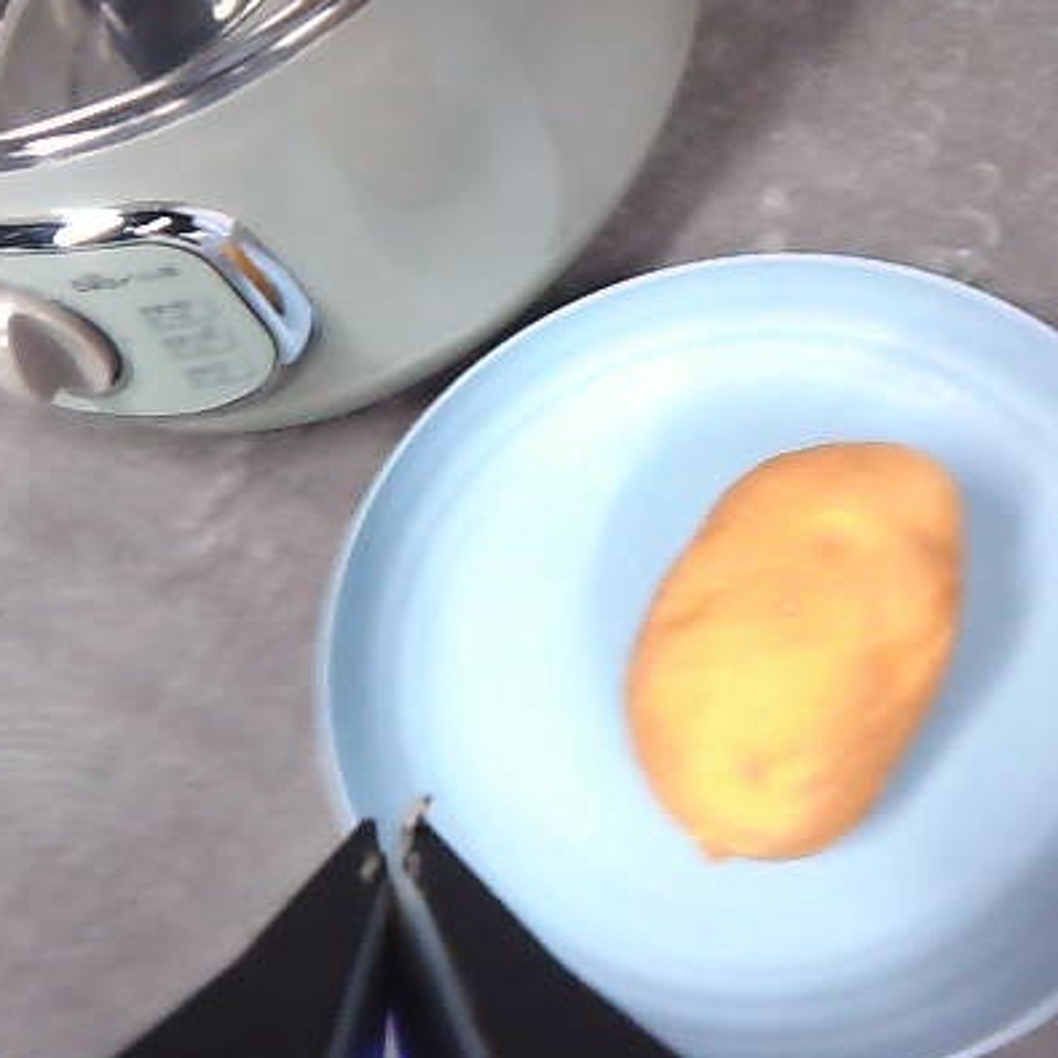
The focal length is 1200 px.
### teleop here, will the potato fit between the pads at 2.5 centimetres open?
No.

